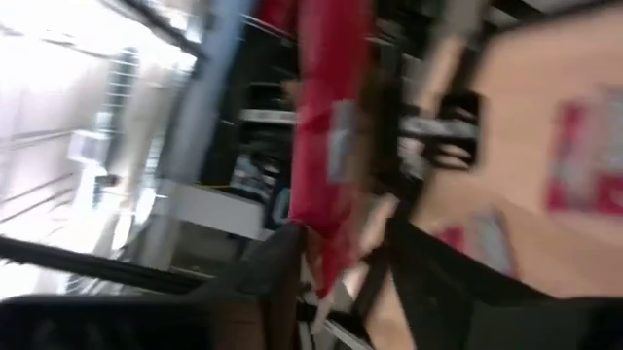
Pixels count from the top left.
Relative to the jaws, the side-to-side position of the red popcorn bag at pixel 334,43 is 0.3 cm left.
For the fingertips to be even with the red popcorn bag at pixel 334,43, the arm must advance 2.2 cm.
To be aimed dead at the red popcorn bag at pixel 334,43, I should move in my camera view up.
